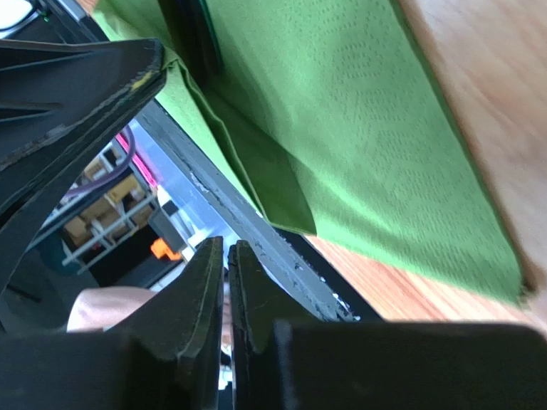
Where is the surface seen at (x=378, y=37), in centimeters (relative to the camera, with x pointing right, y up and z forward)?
(2.1, 3.4, 9.4)

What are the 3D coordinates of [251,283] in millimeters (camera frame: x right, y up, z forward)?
(-5, -17, 101)

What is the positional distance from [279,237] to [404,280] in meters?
0.138

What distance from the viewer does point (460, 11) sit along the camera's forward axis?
0.249 ft

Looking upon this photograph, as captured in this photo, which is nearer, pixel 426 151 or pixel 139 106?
pixel 426 151

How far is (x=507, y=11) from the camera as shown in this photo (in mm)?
70

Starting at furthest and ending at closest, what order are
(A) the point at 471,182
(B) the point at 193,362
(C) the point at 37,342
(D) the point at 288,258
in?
(D) the point at 288,258
(A) the point at 471,182
(B) the point at 193,362
(C) the point at 37,342

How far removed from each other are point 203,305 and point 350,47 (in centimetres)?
6.5

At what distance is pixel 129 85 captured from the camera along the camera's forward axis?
13.7 centimetres

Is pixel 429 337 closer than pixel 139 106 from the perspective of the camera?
Yes

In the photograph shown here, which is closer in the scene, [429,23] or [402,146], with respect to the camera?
[429,23]

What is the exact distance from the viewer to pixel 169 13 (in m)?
0.171

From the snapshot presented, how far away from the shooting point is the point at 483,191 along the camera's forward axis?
10.2 cm

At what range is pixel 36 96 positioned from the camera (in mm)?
138

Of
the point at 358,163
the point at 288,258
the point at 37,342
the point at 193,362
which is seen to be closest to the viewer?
the point at 37,342

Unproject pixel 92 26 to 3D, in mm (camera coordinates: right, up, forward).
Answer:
(-160, 158, 387)

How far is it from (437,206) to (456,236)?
0.011 metres

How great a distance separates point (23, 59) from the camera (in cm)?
14.3

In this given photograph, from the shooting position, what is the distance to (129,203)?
529.2 centimetres

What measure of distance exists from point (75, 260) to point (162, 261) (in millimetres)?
1426

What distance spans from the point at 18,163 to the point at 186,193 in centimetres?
43.5

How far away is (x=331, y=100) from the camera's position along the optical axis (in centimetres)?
12.7

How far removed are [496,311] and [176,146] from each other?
12.30 inches
